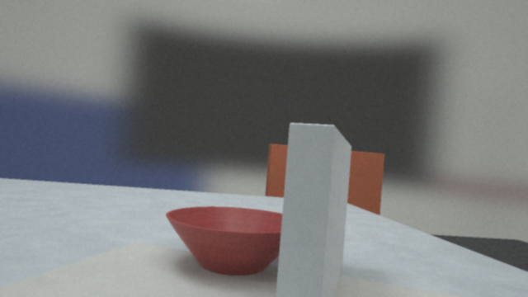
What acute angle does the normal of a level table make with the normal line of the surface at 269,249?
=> 52 deg.
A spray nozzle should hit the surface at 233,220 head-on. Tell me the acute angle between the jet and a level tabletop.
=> 38 deg.
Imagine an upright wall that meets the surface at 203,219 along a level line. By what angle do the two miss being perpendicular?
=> 53 deg.
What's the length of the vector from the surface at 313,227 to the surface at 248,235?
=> 13.2 centimetres.
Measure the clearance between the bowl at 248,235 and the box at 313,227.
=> 1.1 centimetres.
